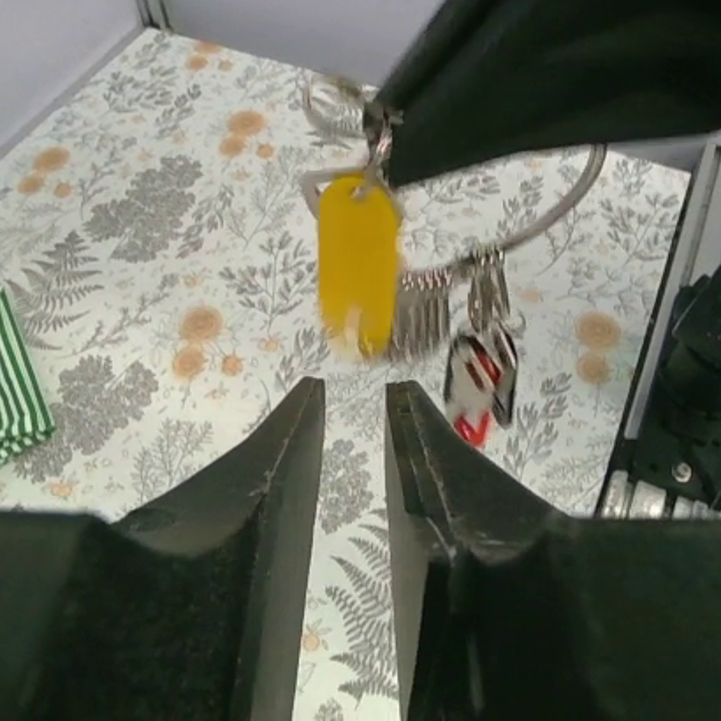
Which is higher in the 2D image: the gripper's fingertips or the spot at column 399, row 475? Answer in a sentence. In the 2D image, the gripper's fingertips appear higher than the spot at column 399, row 475.
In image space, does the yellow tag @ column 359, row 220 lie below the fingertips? No.
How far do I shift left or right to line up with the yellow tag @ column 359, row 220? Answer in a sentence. The sideways correction needed to align the end effector with the yellow tag @ column 359, row 220 is 0.002 m right.
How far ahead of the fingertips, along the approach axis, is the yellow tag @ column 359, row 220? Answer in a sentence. Along where the gripper points, the separation between its tips and the yellow tag @ column 359, row 220 is 0.034 m.
